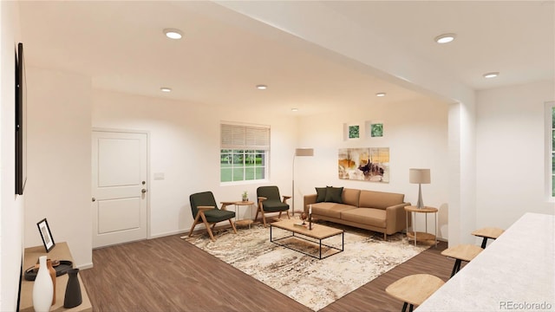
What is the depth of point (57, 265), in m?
2.27
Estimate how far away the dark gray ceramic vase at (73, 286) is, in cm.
176.2
